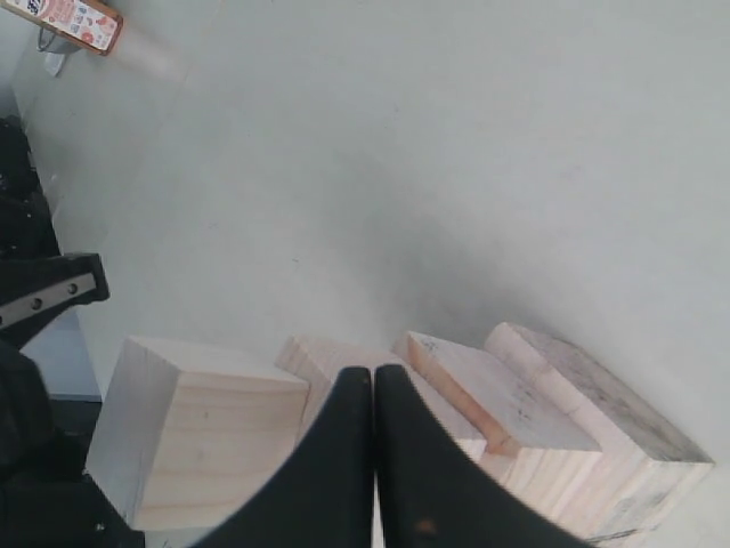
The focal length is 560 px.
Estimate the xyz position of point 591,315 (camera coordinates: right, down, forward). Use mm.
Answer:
(122, 34, 301)

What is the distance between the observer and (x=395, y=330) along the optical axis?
0.394m

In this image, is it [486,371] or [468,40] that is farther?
[468,40]

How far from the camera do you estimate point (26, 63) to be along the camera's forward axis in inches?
64.88

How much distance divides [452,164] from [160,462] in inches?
12.10

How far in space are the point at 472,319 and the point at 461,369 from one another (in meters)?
0.159

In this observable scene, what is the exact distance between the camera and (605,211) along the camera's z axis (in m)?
0.311

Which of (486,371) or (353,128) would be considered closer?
(486,371)

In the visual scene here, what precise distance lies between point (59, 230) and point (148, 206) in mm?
357

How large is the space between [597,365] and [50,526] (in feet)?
1.665

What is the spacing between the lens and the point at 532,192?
0.346m

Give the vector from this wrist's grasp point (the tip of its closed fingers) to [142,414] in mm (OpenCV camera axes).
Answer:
(-56, 6, 20)

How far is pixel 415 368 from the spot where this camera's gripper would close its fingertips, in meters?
0.078

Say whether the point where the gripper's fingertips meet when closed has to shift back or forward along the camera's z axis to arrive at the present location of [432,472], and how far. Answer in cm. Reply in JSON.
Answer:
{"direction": "back", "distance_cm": 4.3}

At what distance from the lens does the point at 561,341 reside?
0.289m

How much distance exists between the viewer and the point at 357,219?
454 mm

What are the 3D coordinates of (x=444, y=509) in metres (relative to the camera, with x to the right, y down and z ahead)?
(0.010, 0.031, 0.068)

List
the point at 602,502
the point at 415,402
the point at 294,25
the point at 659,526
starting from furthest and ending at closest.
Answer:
the point at 294,25, the point at 659,526, the point at 602,502, the point at 415,402

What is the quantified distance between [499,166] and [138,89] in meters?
0.728

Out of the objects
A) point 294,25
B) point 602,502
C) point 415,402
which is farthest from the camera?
point 294,25

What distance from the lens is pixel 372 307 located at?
16.37 inches

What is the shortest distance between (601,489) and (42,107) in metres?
1.491

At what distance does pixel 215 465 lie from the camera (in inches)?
5.68

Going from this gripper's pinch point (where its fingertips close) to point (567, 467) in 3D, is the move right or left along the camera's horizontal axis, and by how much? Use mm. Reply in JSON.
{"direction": "right", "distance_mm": 66}

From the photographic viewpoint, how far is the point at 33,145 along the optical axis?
4.317 ft

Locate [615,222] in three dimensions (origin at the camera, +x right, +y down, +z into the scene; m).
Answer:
(0.136, -0.016, 0.306)

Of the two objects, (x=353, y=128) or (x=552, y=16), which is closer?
(x=552, y=16)
